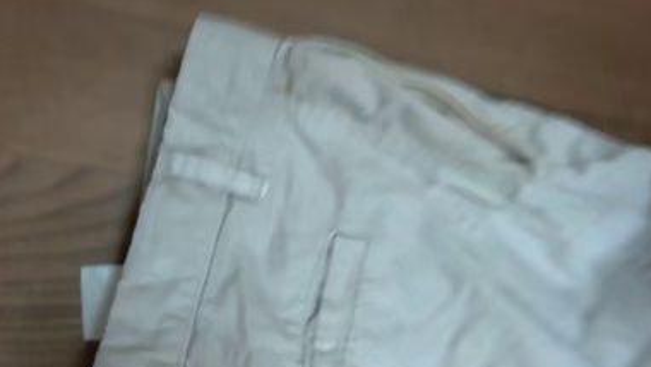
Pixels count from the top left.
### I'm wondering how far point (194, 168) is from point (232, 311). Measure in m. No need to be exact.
approximately 0.07 m

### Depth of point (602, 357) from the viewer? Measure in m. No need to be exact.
approximately 0.33 m

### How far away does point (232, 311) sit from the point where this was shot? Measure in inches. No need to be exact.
approximately 10 in

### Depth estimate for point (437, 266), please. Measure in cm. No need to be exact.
approximately 29 cm

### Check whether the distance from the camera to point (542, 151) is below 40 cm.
yes

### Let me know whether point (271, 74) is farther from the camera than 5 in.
yes

